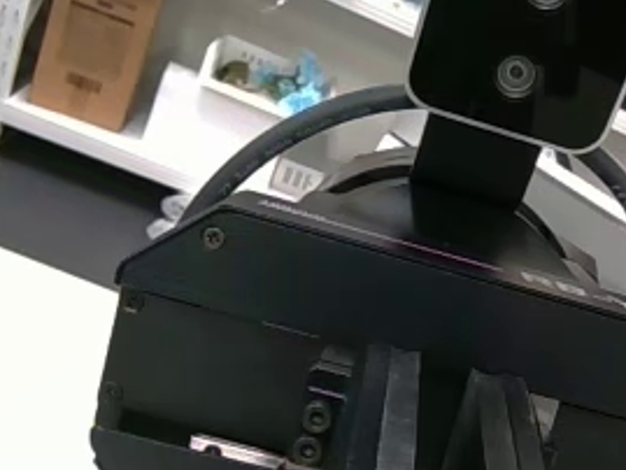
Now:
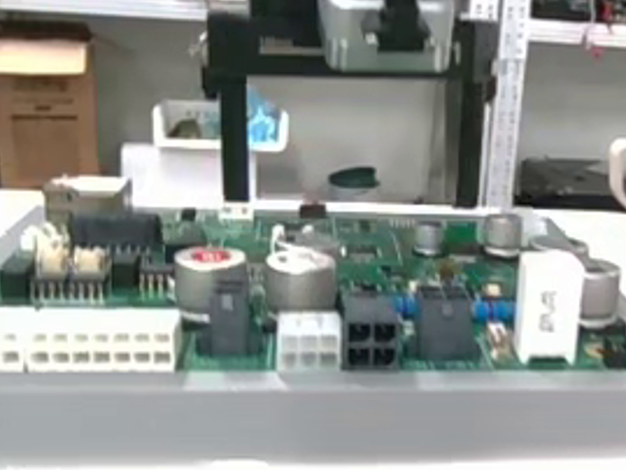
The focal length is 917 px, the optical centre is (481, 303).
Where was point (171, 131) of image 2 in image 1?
[219, 70]
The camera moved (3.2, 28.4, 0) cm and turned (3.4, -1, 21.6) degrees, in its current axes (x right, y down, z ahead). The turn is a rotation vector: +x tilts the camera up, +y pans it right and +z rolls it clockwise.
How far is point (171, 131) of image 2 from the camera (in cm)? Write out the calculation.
Match in image 1: (219, 70)
Lens distortion: small
Without the rotation = (219, 70) rotated by (-3.4, 1, -21.6) degrees = (182, 234)
Shift in y = 234 − 131 = 103 px
Pixels from centre = 234 − 303 = -69 px
Depth = (focal length × move down − pixels from centre × move ahead) / shift = (917 × 28.4 − (-69) × 0) / 103 = (26042.8 − 0) / 103 = 26042.8 / 103 = 252.8 cm
